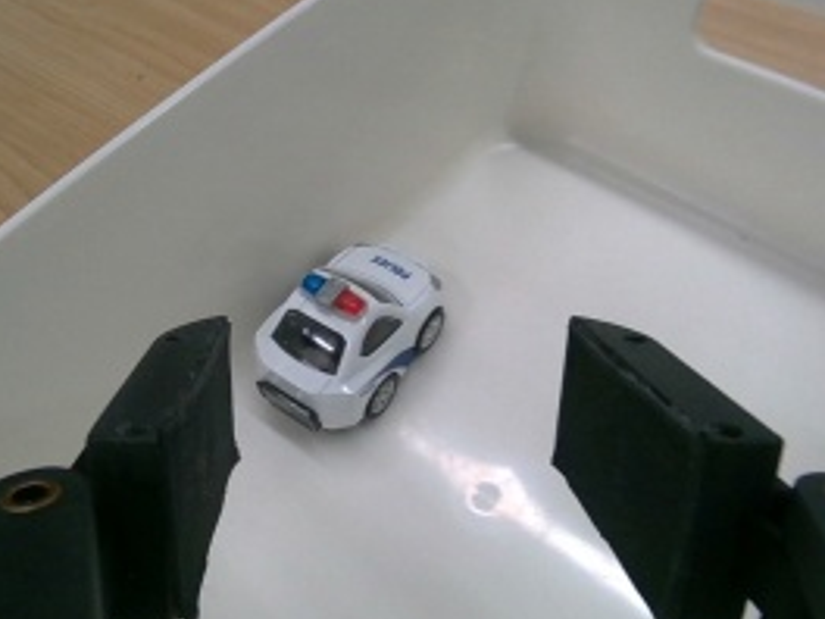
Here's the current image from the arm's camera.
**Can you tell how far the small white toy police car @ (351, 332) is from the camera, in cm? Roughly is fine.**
19 centimeters

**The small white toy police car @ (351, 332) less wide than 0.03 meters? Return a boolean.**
false

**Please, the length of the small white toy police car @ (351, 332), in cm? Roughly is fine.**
6 centimeters

